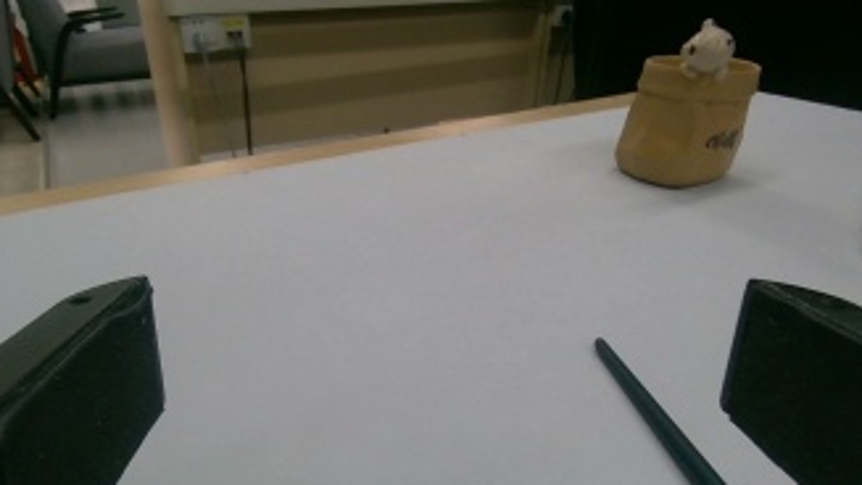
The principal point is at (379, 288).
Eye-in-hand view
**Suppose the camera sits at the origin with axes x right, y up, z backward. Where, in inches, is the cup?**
(8.0, 4.4, -14.7)

